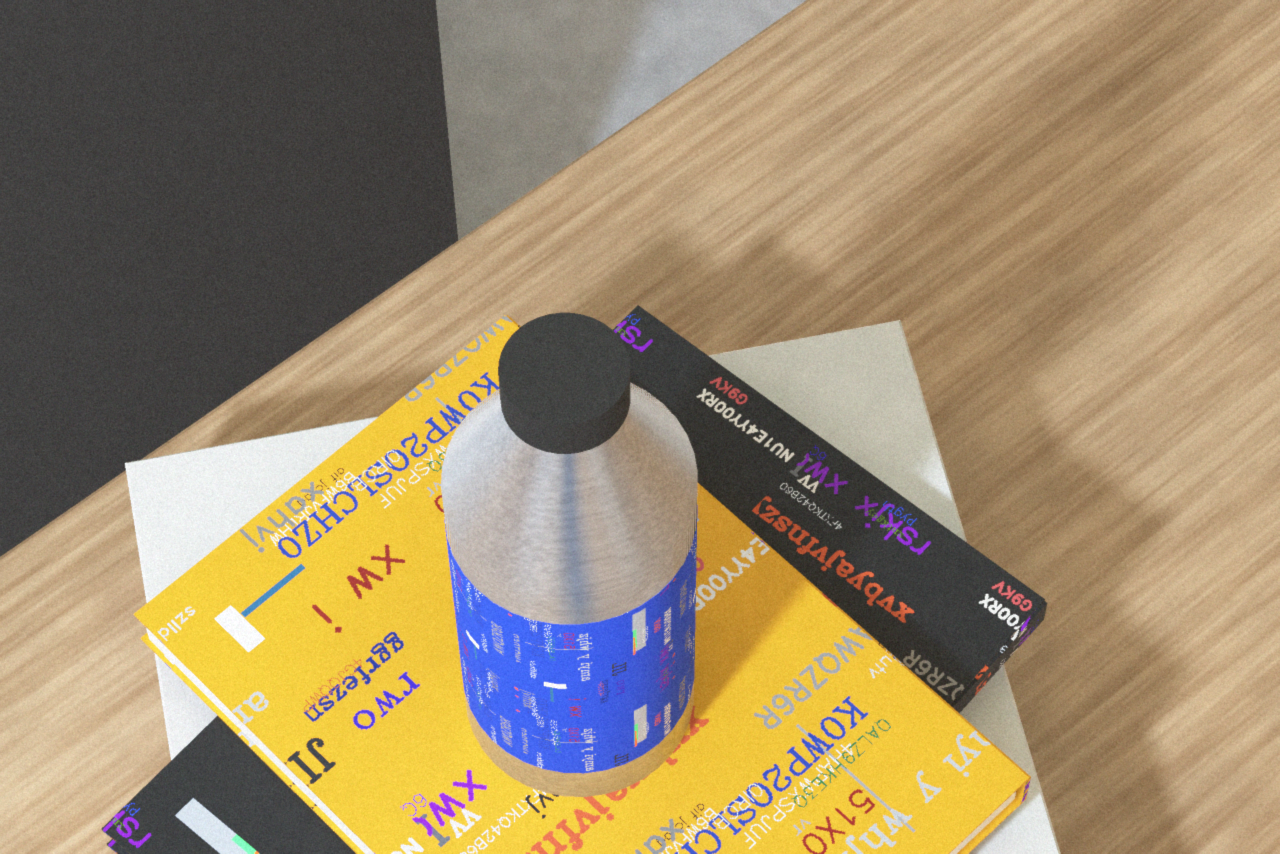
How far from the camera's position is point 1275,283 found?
106.2 centimetres

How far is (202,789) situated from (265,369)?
893 millimetres

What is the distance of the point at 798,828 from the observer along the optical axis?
34.77 inches

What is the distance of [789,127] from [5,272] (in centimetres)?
58.0

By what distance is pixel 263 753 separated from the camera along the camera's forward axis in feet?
2.989

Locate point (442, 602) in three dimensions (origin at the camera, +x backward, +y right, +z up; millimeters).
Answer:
(-918, -54, -48)

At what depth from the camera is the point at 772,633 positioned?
0.913 meters

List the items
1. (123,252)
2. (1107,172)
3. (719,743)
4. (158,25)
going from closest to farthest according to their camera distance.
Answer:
(719,743) → (1107,172) → (158,25) → (123,252)

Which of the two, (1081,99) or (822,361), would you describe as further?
(1081,99)

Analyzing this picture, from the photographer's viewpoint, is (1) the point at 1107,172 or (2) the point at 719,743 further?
(1) the point at 1107,172

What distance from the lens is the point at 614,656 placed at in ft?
2.696

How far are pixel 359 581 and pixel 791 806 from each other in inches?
5.32

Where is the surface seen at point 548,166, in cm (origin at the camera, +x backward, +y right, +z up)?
(-211.4, -5.8, 16.4)

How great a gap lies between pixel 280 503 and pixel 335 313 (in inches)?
34.17

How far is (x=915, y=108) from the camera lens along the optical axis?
3.602ft

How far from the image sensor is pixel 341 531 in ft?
3.051

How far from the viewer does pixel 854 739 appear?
89.6 centimetres
